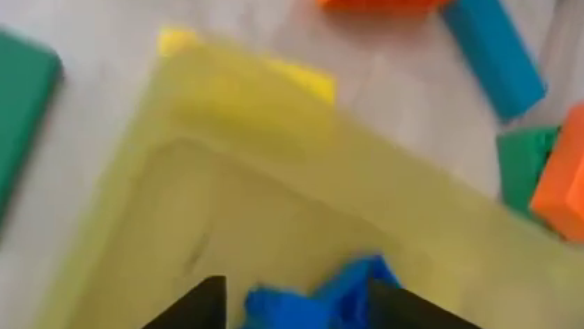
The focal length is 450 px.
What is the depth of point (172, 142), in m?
0.18
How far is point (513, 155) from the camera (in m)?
0.23
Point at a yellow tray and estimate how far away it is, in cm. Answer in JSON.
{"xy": [257, 190], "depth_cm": 19.5}
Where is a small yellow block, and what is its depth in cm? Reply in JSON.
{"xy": [176, 36], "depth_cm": 18.4}
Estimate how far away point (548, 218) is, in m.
0.21
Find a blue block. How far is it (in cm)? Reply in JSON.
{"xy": [477, 18], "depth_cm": 22.1}
